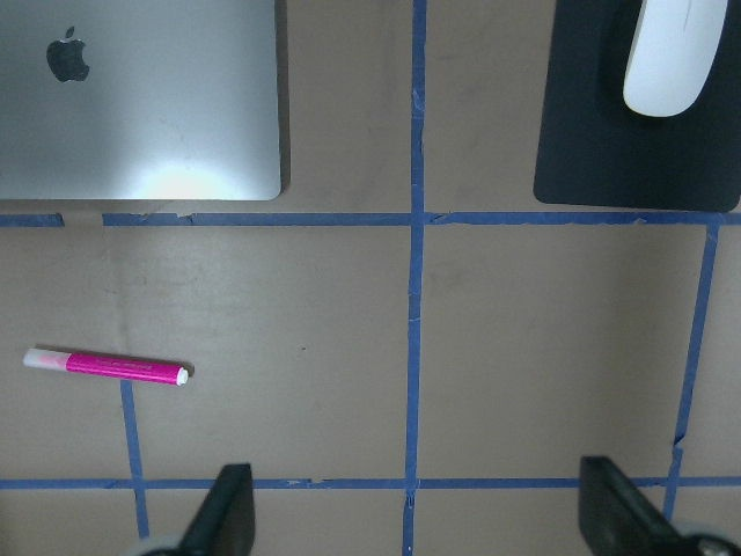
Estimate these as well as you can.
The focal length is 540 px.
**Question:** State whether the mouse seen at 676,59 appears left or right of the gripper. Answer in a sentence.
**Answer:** In this image, the mouse seen at 676,59 sits on the gripper's right.

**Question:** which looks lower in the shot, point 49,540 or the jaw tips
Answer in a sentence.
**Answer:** Point 49,540 is lower in the shot.

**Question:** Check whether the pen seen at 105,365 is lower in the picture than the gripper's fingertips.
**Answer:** No.

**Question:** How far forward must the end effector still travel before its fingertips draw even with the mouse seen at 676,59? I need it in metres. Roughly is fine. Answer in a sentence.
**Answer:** Along where the gripper points, the separation between its tips and the mouse seen at 676,59 is 0.24 m.

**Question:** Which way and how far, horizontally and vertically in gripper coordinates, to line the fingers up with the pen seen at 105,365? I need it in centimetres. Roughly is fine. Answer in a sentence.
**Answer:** The gripper should go 24 cm to the left and 4 cm down.

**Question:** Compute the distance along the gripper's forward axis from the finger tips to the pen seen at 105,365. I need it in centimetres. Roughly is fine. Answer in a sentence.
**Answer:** Only counting the approach direction, the pen seen at 105,365 is forward of the fingertip plane by 28 cm.

